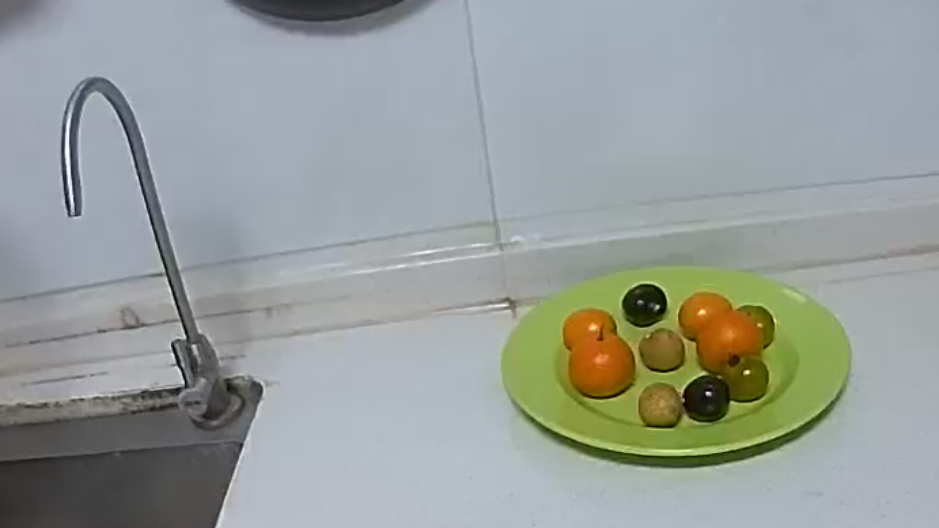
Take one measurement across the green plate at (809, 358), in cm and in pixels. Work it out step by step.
Physical size: about 21.4 cm
Opposite edges: (502, 363), (848, 363)
Size in the image = 848 - 502 = 346 px
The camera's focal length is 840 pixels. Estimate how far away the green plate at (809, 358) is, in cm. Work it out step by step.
Depth = focal length * physical size / size in the image = 840 * 21.4 / 346 = 52.0 cm
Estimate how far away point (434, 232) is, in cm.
61.7
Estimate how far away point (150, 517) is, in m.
0.462
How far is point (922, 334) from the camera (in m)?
0.529
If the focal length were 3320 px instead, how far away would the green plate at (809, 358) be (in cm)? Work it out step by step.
Depth = focal length * physical size / size in the image = 3320 * 21.4 / 346 = 205.3 cm
